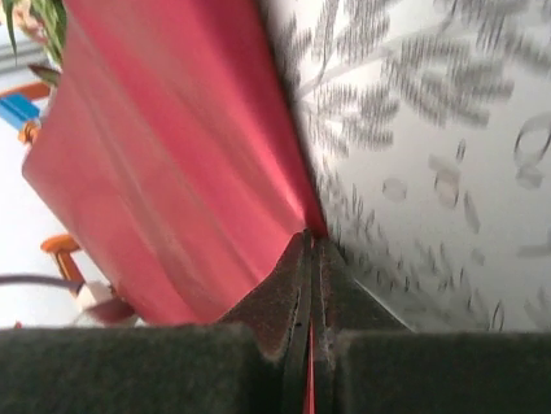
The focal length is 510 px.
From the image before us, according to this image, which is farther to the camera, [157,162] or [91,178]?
[91,178]

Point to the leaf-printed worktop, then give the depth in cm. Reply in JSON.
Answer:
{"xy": [525, 66], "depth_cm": 6.9}

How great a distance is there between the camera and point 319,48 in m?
0.115

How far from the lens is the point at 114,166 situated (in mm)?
243

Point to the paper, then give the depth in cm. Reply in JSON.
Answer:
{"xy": [164, 131], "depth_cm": 18.4}

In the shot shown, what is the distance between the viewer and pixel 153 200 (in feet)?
0.755

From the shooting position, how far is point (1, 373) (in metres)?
0.035

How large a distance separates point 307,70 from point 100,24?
0.287ft

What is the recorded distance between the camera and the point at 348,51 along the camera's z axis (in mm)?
106

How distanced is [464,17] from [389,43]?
1.9 cm

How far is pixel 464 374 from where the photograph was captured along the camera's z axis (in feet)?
0.105

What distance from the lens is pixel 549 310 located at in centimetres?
8.3

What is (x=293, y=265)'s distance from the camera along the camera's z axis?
0.383 feet

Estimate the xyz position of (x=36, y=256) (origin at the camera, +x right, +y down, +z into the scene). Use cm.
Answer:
(-36.2, 7.4, 81.2)

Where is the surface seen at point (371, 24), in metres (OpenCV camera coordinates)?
(0.019, -0.035, 0.095)

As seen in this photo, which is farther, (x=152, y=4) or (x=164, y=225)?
(x=164, y=225)

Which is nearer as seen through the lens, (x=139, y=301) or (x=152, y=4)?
(x=152, y=4)

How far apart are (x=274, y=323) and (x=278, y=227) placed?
0.076 metres
